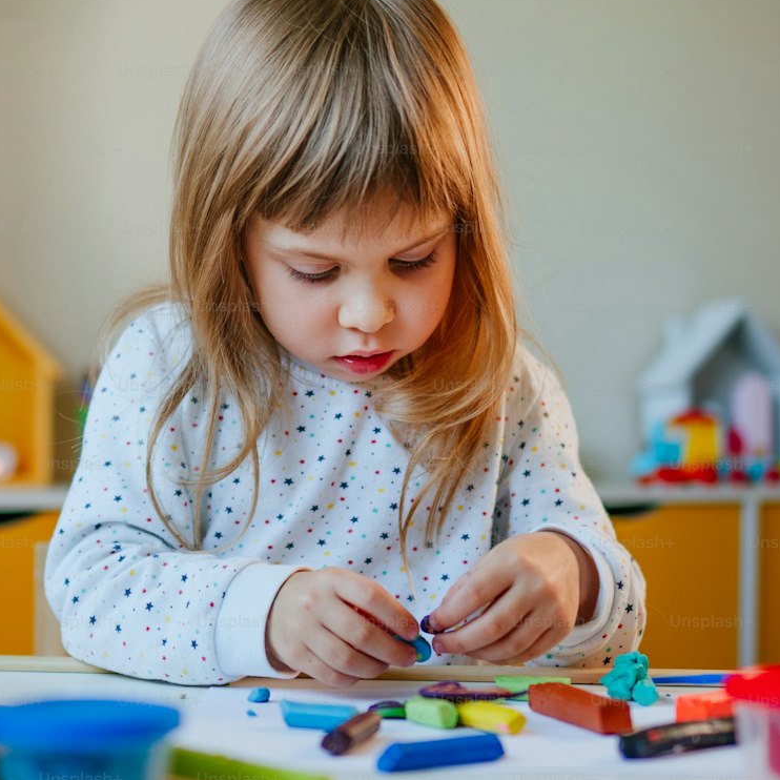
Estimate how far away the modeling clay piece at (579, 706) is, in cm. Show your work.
Endpoints: (527, 692), (633, 725)
Physical span ≈ 5.8 cm
Span in pixels = √((633 - 527)² + (725 - 692)²) = 111 px
Focal length ≈ 1230 px
Depth = focal length × physical span / span in pixels = 1230 × 5.8 / 111 = 64.3 cm
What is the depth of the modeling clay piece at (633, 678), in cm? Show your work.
Endpoints: (601, 683), (654, 683)
Physical span ≈ 3.1 cm
Span in pixels = 654 - 601 = 53 px
Depth = focal length × physical span / span in pixels = 1230 × 3.1 / 53 = 71.9 cm
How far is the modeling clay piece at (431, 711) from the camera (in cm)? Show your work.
Endpoints: (404, 709), (458, 717)
Physical span ≈ 2.8 cm
Span in pixels = √((458 - 404)² + (717 - 709)²) = 55 px
Depth = focal length × physical span / span in pixels = 1230 × 2.8 / 55 = 62.6 cm
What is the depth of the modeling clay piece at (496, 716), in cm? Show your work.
Endpoints: (458, 709), (526, 724)
Physical span ≈ 3.6 cm
Span in pixels = √((526 - 458)² + (724 - 709)²) = 70 px
Depth = focal length × physical span / span in pixels = 1230 × 3.6 / 70 = 63.3 cm
